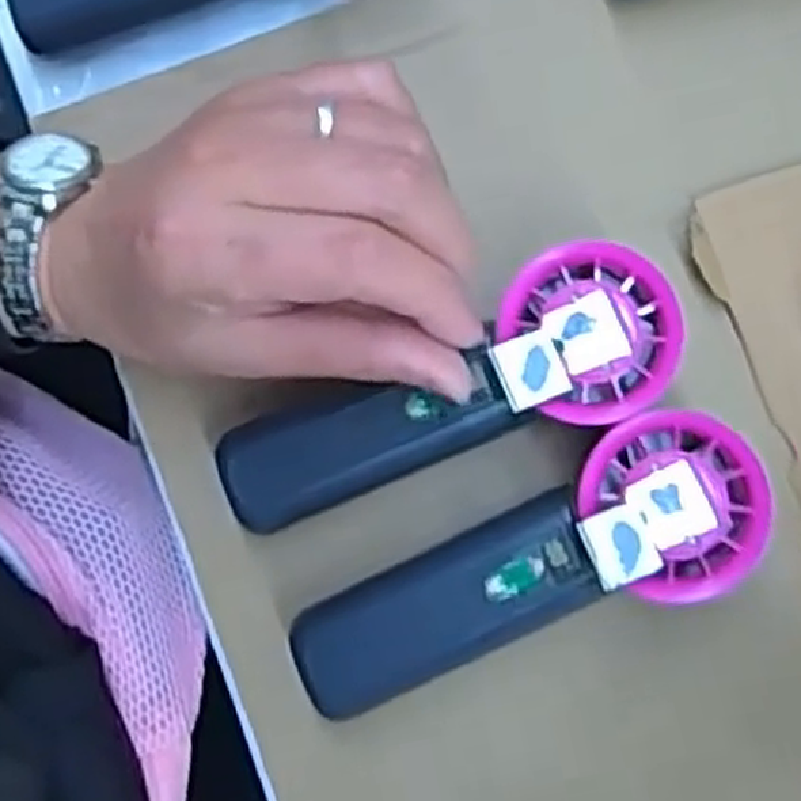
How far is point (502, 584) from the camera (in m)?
0.324
